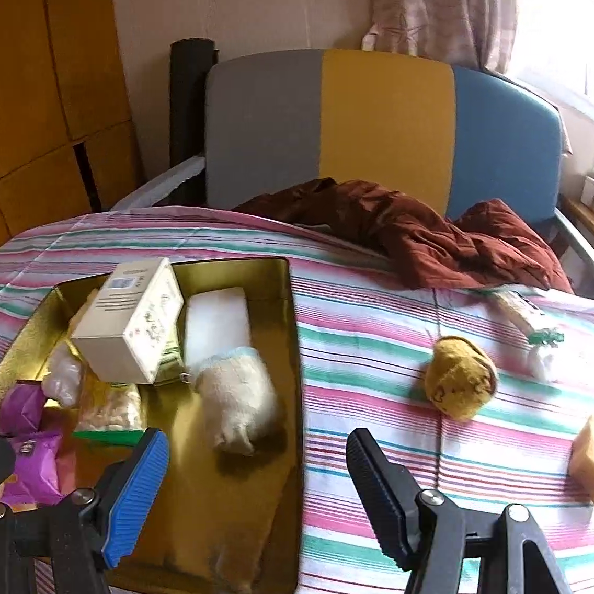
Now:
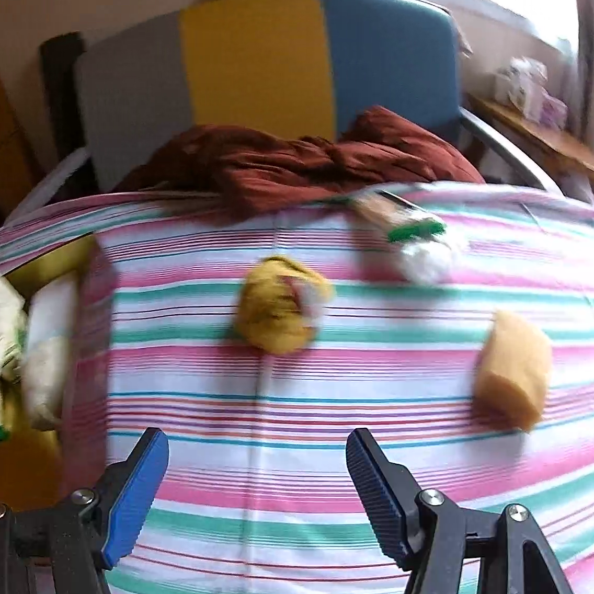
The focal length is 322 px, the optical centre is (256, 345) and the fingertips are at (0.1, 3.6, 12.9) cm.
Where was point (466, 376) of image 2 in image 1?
[565, 459]
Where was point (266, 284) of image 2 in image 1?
[471, 363]
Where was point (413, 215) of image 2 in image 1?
[544, 322]
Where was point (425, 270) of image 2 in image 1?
[549, 371]
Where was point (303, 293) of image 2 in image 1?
[496, 376]
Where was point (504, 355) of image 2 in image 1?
out of view
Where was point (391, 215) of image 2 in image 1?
[529, 318]
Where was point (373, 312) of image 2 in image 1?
[509, 397]
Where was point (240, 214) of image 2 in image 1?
[406, 282]
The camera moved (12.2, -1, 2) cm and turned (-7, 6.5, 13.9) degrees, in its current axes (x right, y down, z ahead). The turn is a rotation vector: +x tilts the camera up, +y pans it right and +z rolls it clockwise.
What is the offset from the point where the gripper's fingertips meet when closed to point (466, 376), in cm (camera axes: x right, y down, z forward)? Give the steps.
In image 1: (565, 459)
Lens distortion: too large to triangulate
Depth by eye ≈ 19.4 cm
Right of the camera ≈ 15.1 cm
Down from the camera ≈ 2.3 cm
From the fingertips = (right, down, depth) − fingertips = (15.1, 2.3, 19.4) − (0.1, 3.6, 12.9) = (15.0, -1.3, 6.5) cm
Between the fingers? no
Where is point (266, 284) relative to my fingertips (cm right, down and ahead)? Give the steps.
In image 1: (471, 363)
Lens distortion: too large to triangulate
Depth by eye ≈ 19.4 cm
Right of the camera = (x − centre x) × depth ÷ focal length = (266 − 256) × 19.4 ÷ 322 = 0.6 cm
Down from the camera = (y − centre y) × depth ÷ focal length = (284 − 345) × 19.4 ÷ 322 = -3.7 cm
From the fingertips = (right, down, depth) − fingertips = (0.6, -3.7, 19.4) − (0.1, 3.6, 12.9) = (0.5, -7.3, 6.5) cm
Between the fingers? no
